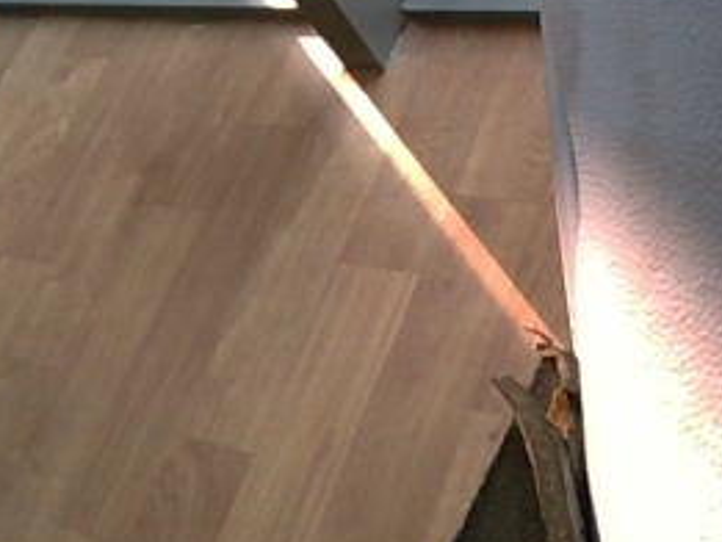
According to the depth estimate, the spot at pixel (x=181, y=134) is one hundred thirty-seven centimetres from the camera.
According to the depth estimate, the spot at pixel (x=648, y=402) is seven centimetres from the camera.
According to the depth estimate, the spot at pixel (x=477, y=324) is one hundred one centimetres from the camera.
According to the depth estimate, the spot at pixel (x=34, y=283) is one hundred thirty-five centimetres from the camera.
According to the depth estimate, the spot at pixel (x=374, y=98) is one hundred twenty-five centimetres from the camera.
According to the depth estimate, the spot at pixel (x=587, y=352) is seven centimetres from the camera.
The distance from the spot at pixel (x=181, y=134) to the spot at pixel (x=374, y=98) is twenty-six centimetres.
